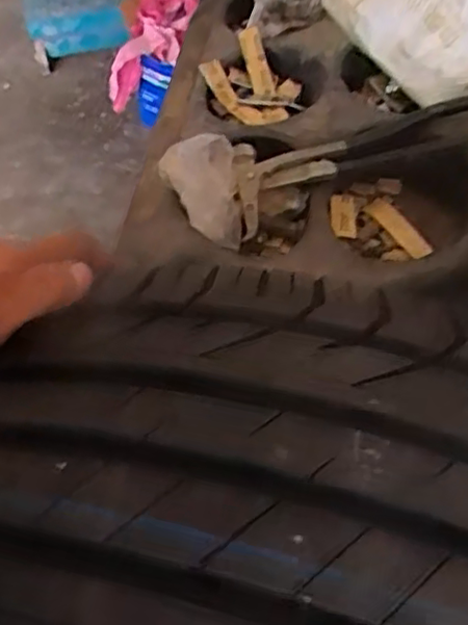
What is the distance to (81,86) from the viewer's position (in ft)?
6.311

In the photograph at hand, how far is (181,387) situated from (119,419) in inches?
1.10

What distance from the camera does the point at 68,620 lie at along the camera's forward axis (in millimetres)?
184

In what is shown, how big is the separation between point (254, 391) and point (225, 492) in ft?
0.152

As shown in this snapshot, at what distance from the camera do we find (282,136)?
0.536 m

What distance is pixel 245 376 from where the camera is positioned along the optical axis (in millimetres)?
253

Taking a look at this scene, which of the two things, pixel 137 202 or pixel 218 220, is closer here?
pixel 218 220

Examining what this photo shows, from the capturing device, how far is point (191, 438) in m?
0.230

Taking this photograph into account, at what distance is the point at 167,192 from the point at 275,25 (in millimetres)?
229

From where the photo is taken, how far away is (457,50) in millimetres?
503

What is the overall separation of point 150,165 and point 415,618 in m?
0.447

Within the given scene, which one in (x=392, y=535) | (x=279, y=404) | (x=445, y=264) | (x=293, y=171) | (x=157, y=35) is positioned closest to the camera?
(x=392, y=535)

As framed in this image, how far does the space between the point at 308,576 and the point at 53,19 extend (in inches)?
74.41

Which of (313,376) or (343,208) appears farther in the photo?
(343,208)

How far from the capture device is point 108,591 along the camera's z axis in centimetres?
18.7

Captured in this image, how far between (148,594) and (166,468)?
4.6 centimetres

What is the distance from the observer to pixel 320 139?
52.6 centimetres

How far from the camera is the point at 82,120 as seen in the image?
1.817 metres

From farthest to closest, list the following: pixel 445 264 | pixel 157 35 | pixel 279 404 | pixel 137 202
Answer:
pixel 157 35 → pixel 137 202 → pixel 445 264 → pixel 279 404

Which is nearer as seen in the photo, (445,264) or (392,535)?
(392,535)

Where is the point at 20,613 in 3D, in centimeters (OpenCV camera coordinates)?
(-6.5, 9.2, 18.8)

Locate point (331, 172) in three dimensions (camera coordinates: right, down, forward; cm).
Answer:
(7.2, -10.4, 51.2)

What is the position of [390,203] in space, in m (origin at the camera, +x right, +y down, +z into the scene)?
(0.124, -0.086, 0.546)
